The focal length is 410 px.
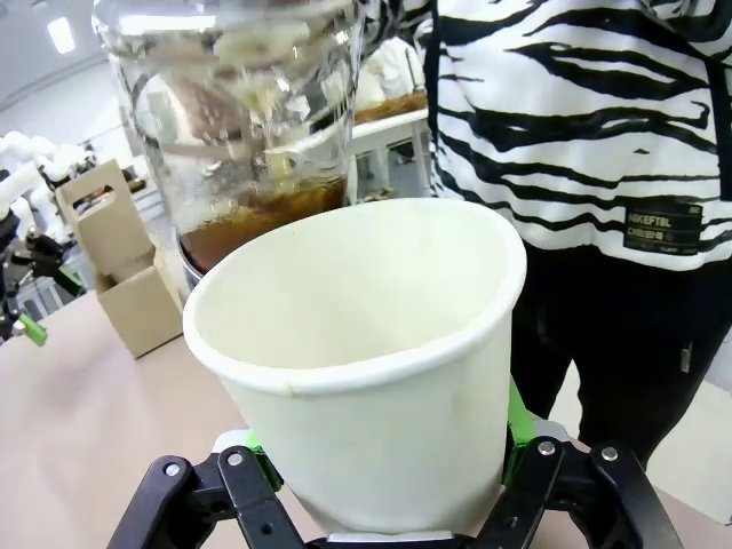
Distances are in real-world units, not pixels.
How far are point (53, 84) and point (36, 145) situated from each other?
13.028 feet

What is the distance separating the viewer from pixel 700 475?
844 millimetres

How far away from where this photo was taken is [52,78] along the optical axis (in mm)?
4118

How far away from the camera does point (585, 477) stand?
87 mm

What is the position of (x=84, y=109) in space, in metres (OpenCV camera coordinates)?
(-4.009, -2.480, 4.582)

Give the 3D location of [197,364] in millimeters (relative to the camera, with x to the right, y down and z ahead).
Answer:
(-179, 85, 411)

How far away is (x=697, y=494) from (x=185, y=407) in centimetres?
130.9

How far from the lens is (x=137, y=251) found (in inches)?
19.56

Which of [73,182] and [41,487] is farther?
[73,182]

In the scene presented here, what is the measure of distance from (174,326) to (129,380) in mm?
87

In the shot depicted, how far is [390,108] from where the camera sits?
72.63 inches

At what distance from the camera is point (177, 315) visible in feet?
1.519

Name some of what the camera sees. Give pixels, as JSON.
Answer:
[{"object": "little dark brown drink", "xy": [257, 219]}]

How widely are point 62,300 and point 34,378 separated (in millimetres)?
1732

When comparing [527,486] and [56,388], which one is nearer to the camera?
[527,486]

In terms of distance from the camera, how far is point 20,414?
1.275 ft

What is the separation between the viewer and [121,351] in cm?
47.4

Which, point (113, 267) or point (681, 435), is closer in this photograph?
point (113, 267)
